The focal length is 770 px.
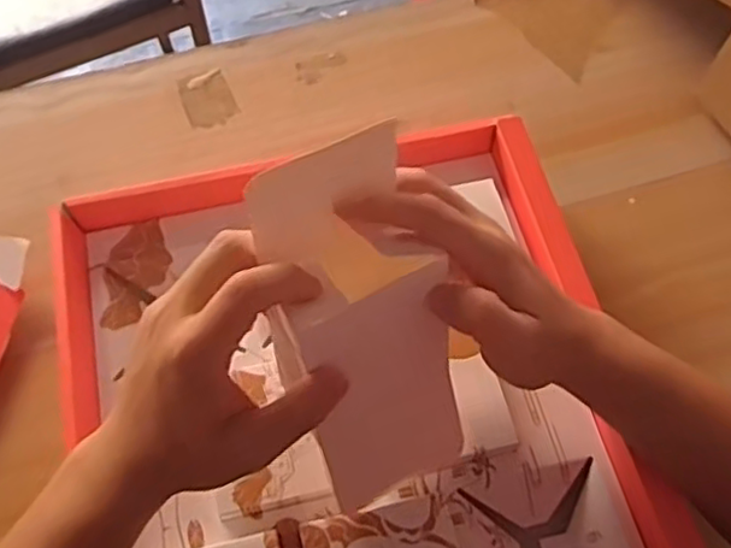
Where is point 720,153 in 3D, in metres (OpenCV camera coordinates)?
(0.285, -0.097, 0.620)

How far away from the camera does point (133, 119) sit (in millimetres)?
633

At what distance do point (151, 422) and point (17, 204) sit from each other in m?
0.310

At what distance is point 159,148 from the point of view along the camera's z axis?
24.47 inches

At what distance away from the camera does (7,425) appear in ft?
1.659

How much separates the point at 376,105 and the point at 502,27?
5.55 inches

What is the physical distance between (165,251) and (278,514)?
0.198m

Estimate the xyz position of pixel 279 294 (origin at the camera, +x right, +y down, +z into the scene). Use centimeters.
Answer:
(-3.9, 0.9, 34.6)

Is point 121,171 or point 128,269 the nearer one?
point 128,269

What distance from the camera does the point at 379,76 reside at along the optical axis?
25.98 inches

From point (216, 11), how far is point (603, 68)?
1.201m

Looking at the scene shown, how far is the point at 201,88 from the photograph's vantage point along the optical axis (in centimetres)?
64.6

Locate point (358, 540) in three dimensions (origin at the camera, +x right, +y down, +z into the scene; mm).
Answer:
(-4, 148, 430)

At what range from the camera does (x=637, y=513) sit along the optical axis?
0.461 m

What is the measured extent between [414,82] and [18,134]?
335 mm

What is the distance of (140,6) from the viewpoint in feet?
3.775

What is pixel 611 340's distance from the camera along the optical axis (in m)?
0.422

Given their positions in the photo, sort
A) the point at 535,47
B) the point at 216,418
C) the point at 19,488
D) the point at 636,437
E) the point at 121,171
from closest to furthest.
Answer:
the point at 216,418 < the point at 636,437 < the point at 19,488 < the point at 121,171 < the point at 535,47

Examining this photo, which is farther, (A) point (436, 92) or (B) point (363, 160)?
(A) point (436, 92)

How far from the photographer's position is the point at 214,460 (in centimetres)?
36.8

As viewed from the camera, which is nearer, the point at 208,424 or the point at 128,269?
the point at 208,424

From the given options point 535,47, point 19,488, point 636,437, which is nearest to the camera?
point 636,437

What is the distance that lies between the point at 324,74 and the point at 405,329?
34.2 centimetres
